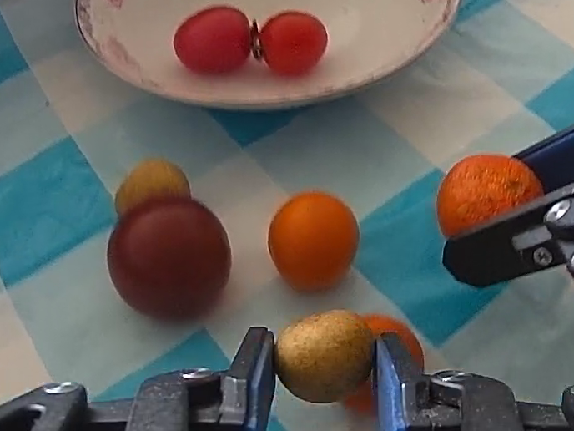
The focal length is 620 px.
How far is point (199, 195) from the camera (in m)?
0.242
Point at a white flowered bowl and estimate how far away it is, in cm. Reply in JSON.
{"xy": [400, 12], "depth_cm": 29.0}
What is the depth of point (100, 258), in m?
0.224
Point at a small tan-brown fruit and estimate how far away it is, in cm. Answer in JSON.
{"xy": [321, 356], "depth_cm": 14.2}
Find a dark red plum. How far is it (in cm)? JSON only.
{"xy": [166, 257], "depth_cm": 19.0}
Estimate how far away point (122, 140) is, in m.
0.258
